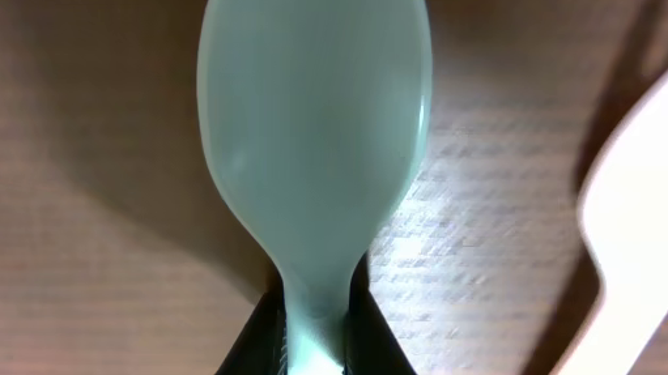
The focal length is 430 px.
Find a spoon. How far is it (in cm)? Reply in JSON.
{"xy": [315, 67], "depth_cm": 5.7}
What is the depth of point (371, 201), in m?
0.071
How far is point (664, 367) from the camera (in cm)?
11.1
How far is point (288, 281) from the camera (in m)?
0.080
